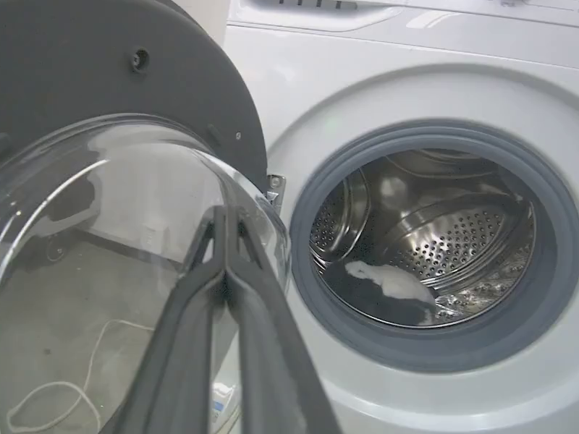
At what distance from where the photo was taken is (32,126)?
17.0cm

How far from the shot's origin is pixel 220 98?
28.9 centimetres

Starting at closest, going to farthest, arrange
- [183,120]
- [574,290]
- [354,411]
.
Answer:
[183,120] < [574,290] < [354,411]

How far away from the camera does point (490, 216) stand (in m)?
0.738

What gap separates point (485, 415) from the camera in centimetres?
52.6

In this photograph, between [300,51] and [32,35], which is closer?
[32,35]

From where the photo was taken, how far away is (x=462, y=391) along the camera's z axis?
52.7 cm

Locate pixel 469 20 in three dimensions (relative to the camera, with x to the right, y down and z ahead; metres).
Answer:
(0.186, -0.205, 0.383)

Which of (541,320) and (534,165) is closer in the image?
(534,165)

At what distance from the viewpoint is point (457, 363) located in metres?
0.518

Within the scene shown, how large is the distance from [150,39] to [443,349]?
52.9 cm

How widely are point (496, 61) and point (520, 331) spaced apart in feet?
1.069

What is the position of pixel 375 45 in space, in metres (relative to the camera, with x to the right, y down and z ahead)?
(0.095, -0.191, 0.401)

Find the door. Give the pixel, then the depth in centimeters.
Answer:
(9, 72), 14.5 centimeters

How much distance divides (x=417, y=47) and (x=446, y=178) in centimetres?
40.0

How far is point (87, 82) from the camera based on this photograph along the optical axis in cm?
18.1

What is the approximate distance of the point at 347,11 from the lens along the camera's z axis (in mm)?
395

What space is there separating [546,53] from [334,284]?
1.430 feet
